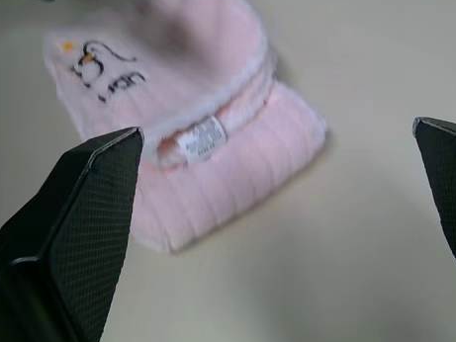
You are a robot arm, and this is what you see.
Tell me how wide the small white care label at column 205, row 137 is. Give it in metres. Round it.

My estimate is 0.02 metres.

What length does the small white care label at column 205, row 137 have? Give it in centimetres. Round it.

3 centimetres.

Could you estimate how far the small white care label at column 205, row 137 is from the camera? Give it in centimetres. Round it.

About 23 centimetres from the camera.

